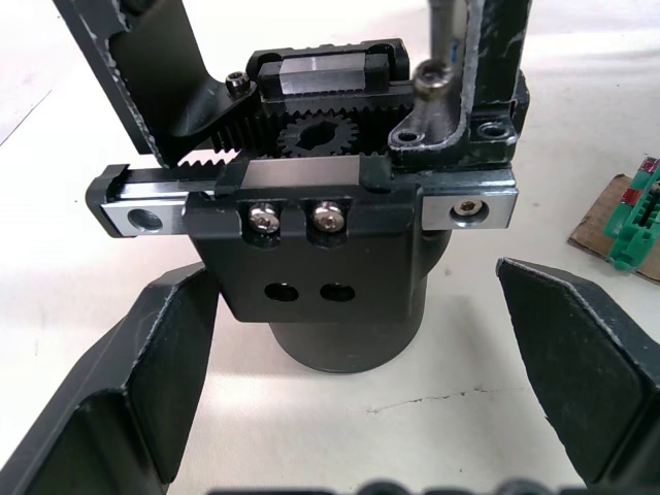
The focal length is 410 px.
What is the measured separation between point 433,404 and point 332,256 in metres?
0.060

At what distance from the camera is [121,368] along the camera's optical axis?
61 millimetres

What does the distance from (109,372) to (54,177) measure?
0.168 metres

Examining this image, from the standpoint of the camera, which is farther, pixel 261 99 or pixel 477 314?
pixel 477 314

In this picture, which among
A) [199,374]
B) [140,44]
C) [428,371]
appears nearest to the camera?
[140,44]

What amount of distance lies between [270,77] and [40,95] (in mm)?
248

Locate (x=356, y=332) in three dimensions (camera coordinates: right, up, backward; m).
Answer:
(0.007, -0.020, -0.096)

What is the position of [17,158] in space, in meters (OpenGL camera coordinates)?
(-0.161, 0.046, -0.208)

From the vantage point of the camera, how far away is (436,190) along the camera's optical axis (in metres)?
0.066

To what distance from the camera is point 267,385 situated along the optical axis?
11.1 cm

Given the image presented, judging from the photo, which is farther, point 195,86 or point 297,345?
point 297,345

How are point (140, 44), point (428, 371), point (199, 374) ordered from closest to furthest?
point (140, 44)
point (199, 374)
point (428, 371)

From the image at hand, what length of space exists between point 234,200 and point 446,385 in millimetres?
75

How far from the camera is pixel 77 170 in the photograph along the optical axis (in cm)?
19.0

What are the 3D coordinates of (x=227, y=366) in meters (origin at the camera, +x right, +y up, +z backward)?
(-0.029, -0.034, -0.116)

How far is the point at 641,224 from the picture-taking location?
119 mm

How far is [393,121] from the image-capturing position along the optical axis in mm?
85

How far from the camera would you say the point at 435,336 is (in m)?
0.114

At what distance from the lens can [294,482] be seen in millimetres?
95

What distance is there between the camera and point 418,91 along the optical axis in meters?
0.068

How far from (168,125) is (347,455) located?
0.273 ft

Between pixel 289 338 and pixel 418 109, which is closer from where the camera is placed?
pixel 418 109

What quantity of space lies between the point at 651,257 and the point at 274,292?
0.115 m
